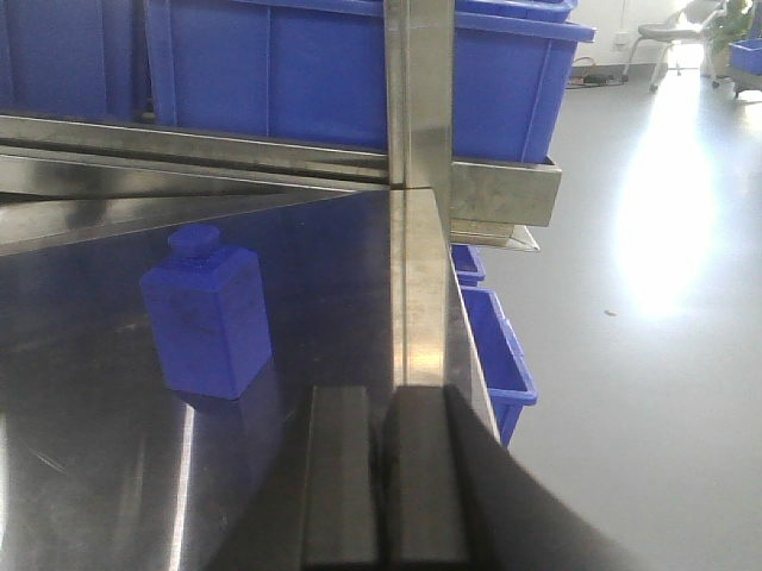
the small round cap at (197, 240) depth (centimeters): 30.4
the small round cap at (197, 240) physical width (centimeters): 2.5
